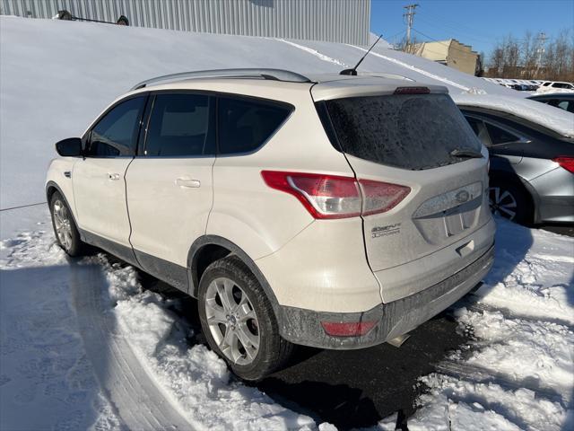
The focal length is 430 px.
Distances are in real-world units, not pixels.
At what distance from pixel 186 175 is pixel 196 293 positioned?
2.69ft

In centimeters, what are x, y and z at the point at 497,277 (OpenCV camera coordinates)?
(188, 56, 387)

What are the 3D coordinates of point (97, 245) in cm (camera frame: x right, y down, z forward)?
(-180, 28, 410)

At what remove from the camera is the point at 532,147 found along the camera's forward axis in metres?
4.99

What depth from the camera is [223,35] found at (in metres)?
20.5

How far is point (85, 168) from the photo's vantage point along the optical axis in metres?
3.99

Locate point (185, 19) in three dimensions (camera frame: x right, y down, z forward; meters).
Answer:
(-4.78, -9.19, 20.31)

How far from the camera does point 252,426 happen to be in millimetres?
2250

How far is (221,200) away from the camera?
257 cm

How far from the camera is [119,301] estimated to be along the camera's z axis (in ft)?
11.7

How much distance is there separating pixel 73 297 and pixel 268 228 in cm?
227

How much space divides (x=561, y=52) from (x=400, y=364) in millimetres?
81556

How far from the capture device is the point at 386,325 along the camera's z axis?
226 cm

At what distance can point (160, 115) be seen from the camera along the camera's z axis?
131 inches

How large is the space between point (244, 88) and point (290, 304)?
1.33m

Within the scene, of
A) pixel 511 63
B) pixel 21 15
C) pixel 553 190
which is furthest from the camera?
pixel 511 63

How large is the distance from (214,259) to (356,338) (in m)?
1.12

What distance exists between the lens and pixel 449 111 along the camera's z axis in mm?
2889

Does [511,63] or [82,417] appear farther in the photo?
[511,63]

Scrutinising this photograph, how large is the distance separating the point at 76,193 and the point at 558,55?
268 feet

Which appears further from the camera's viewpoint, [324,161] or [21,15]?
[21,15]

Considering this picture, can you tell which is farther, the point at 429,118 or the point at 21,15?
the point at 21,15

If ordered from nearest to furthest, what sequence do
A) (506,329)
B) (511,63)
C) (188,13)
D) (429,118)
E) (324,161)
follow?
(324,161), (429,118), (506,329), (188,13), (511,63)
